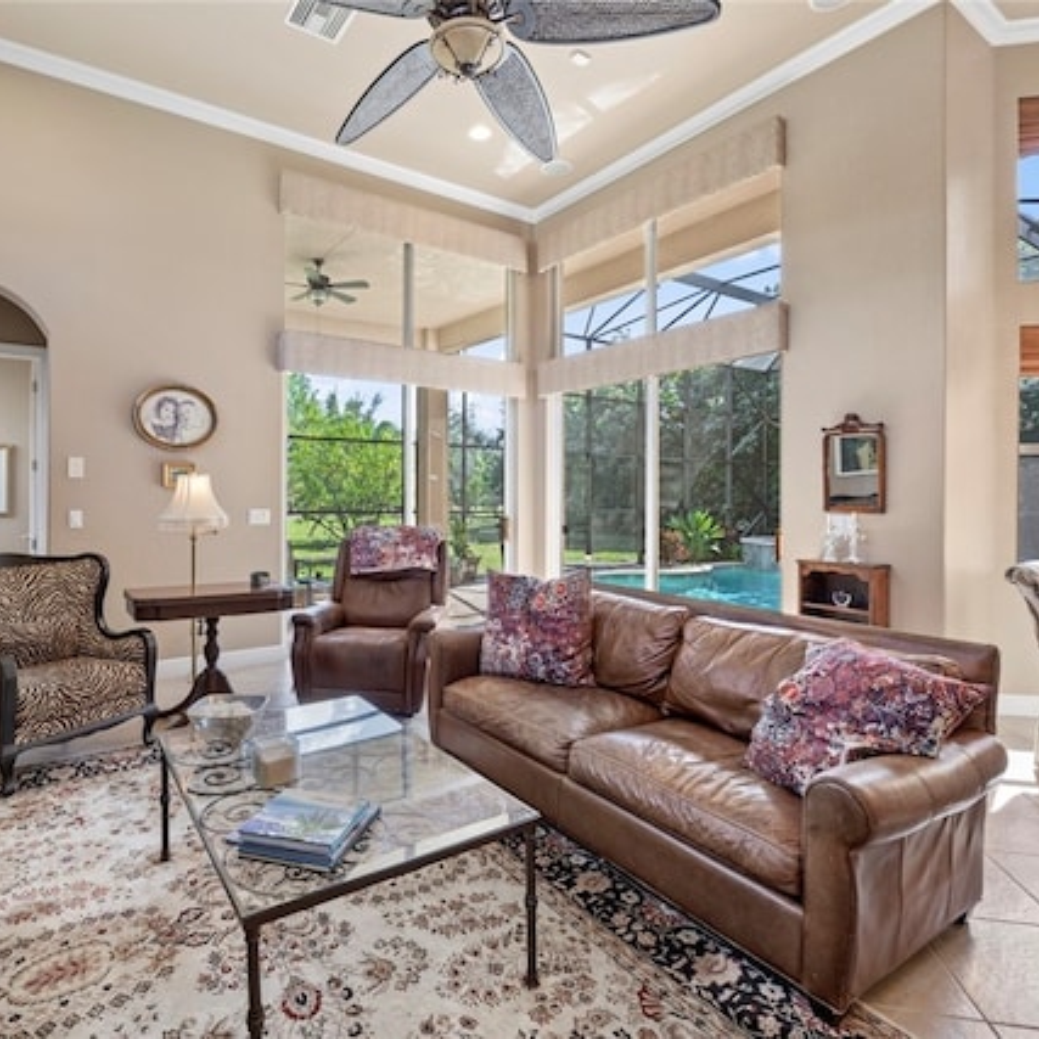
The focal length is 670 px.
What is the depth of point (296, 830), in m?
1.569
